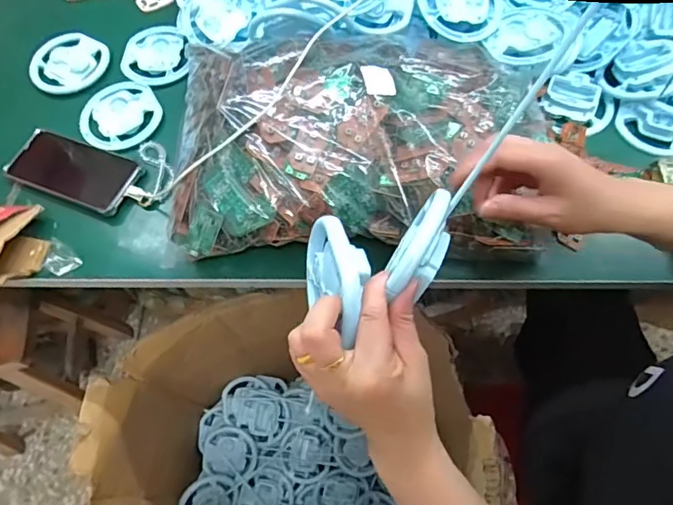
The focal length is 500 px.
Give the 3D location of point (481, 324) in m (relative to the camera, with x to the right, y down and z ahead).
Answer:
(0.383, 0.191, 1.307)

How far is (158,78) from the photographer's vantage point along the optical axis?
68.9 centimetres

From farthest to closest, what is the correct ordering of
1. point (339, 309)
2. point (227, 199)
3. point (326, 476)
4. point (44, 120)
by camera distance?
1. point (326, 476)
2. point (44, 120)
3. point (227, 199)
4. point (339, 309)

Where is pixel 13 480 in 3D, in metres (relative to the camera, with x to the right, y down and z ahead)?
(-0.762, 0.539, 1.202)

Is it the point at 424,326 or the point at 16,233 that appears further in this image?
the point at 424,326

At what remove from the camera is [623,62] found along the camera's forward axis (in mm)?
607

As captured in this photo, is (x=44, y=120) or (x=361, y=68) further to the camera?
(x=44, y=120)

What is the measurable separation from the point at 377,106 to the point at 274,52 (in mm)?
138

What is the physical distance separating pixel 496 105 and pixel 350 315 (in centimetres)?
33.7

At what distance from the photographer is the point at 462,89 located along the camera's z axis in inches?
21.28

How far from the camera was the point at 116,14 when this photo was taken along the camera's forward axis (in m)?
0.764

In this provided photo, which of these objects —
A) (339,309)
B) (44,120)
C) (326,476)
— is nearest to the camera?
(339,309)

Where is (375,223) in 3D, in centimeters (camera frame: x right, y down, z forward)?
(4.0, -3.0, 50.8)

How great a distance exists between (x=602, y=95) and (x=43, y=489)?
54.60 inches

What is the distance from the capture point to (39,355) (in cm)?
126.4

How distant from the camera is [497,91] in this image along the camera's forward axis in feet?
1.771

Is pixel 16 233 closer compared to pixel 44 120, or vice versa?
pixel 16 233

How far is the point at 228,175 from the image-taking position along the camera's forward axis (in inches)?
19.90

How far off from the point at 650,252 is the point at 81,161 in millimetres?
1067

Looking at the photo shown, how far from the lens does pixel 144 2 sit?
2.534ft

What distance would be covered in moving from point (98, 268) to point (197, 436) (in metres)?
0.535

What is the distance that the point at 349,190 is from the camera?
19.45 inches

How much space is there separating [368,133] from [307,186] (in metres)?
0.081
